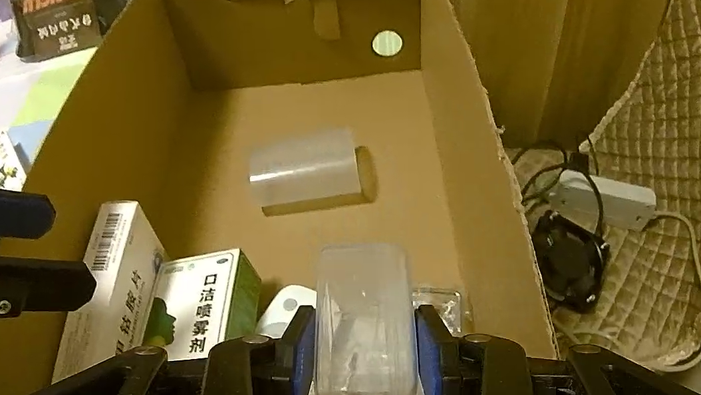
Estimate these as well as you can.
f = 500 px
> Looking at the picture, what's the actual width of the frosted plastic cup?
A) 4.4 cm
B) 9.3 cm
A
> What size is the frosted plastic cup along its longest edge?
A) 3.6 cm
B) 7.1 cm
B
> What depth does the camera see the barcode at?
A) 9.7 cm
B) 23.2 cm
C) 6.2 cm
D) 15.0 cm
B
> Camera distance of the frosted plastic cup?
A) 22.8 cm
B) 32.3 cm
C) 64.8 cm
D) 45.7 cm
B
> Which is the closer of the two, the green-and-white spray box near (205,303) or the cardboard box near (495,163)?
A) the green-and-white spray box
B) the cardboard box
B
